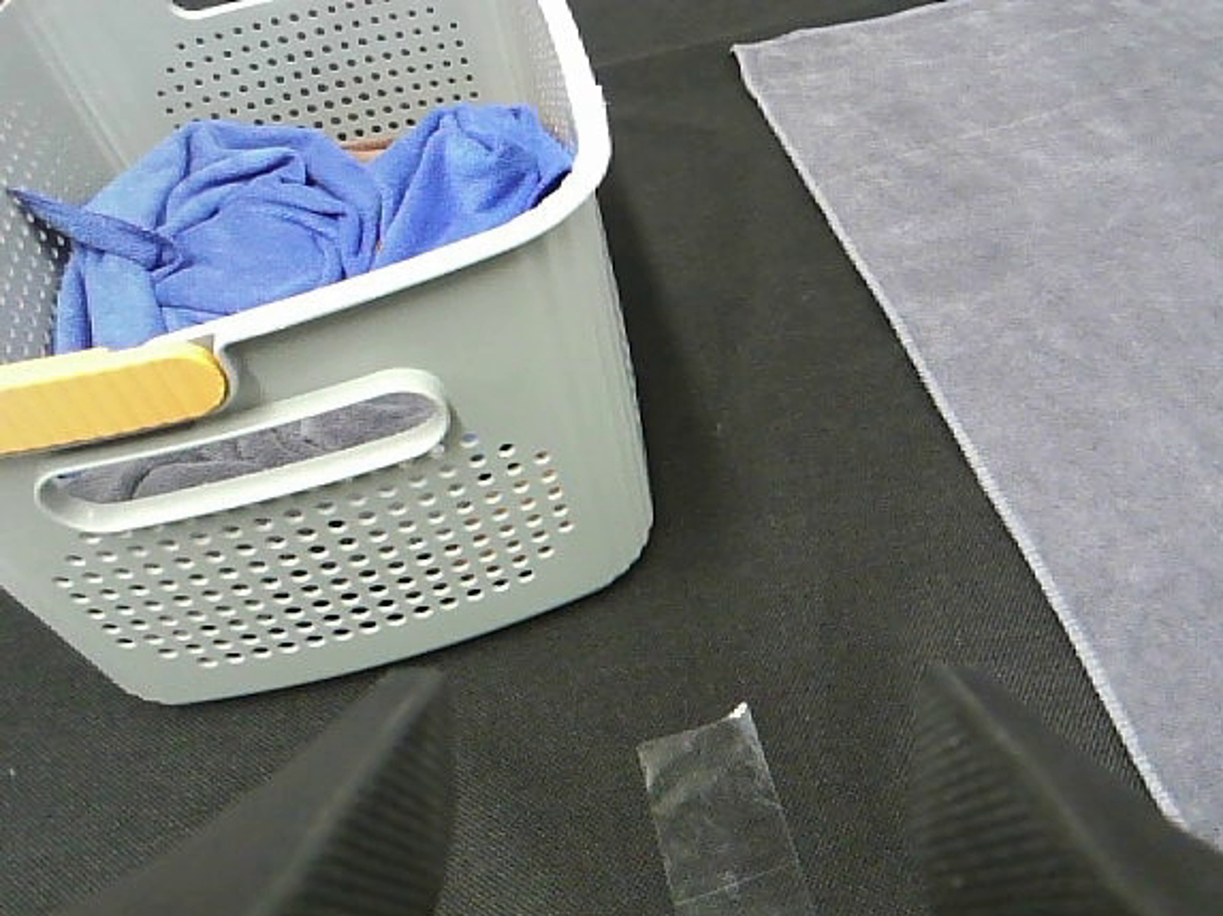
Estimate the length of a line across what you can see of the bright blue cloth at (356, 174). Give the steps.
Real size: about 23.5 cm
Opposite edges: (64, 264), (537, 119)
Apparent size = sqrt((537 - 64)^2 + (264 - 119)^2) = 495 px
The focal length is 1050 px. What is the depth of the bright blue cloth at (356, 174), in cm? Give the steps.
Distance = focal length * real size / apparent size = 1050 * 23.5 / 495 = 49.8 cm
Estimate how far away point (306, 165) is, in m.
0.551
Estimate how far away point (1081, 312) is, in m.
0.512
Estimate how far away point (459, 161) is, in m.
0.503
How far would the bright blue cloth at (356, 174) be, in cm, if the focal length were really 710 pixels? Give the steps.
Distance = focal length * real size / apparent size = 710 * 23.5 / 495 = 33.7 cm
